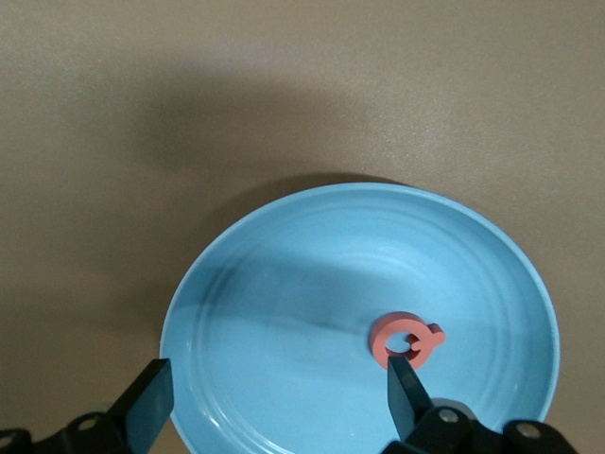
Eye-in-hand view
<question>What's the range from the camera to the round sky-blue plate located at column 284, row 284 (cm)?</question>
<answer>19.0 cm.</answer>
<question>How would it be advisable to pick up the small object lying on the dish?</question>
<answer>Grasp it gently across its outer sides and lift it straight up.</answer>
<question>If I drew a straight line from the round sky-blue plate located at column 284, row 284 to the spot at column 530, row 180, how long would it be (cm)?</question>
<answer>13.4 cm.</answer>
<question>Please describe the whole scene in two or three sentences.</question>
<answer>A round light blue plate rests on a plain brownish surface, and a small reddish-pink, ring-like object lies on it. Two black gripper fingers enter from the bottom of the view. Soft shadows fall across the surface and the plate.</answer>
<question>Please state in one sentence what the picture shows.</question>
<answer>The picture shows a round light blue plate holding a small reddish-pink curved object, with dark gripper fingers at the lower edge.</answer>
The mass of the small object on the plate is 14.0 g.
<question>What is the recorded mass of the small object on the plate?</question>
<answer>14.0 g</answer>
